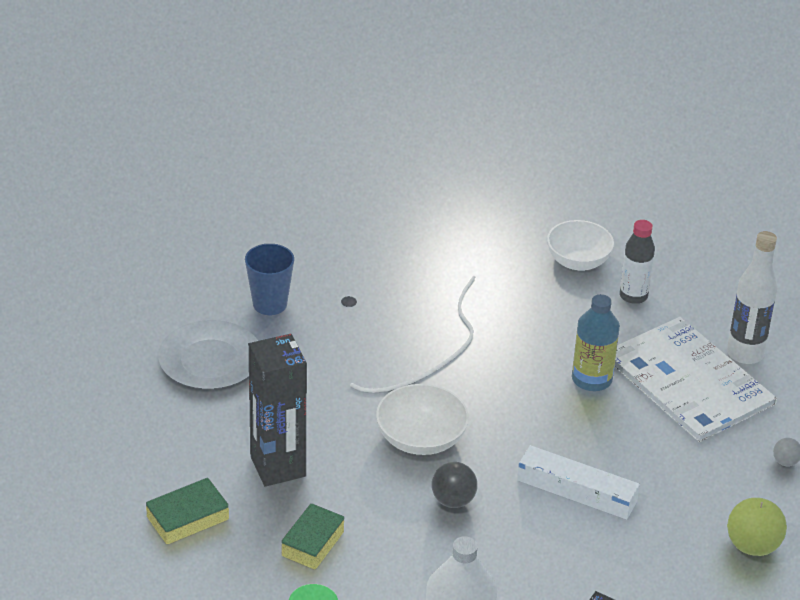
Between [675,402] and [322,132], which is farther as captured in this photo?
[322,132]

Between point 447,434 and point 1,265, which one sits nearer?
point 447,434

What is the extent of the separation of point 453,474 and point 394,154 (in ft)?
2.850

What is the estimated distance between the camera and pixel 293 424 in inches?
117.38

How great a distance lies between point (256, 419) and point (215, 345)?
0.304 meters

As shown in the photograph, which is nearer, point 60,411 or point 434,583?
point 434,583

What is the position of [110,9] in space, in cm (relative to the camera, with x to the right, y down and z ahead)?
(-55.8, -56.0, 401.4)

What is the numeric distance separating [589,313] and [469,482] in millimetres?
352

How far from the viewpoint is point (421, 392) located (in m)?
3.162

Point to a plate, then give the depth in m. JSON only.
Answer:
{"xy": [207, 354], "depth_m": 3.253}

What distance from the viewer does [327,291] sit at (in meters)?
3.386

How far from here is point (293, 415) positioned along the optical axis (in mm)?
2970

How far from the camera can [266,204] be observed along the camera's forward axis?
355.9 centimetres

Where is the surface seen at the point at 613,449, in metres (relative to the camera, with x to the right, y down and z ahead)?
(0.320, 0.224, 3.125)

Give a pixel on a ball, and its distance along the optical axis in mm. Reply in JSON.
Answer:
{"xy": [454, 484], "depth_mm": 2977}

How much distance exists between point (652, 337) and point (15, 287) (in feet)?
3.369

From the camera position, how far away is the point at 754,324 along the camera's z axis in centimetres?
323.1

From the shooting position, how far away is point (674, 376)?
10.614ft

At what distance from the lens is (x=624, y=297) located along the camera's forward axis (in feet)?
11.122
